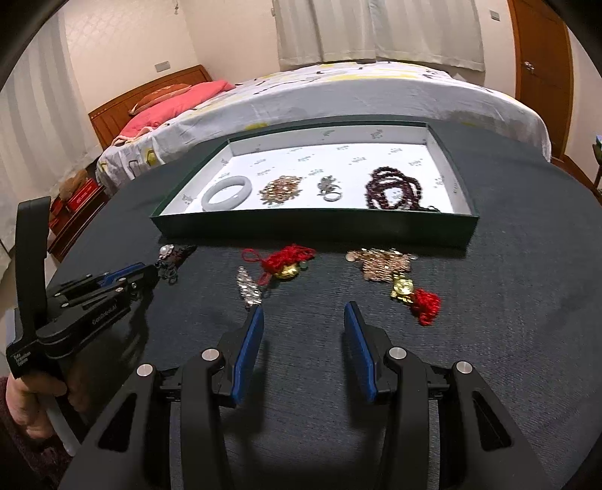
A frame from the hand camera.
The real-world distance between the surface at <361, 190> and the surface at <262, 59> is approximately 2131 millimeters.
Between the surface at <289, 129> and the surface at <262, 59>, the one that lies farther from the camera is the surface at <262, 59>.
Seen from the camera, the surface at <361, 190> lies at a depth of 228 millimeters.
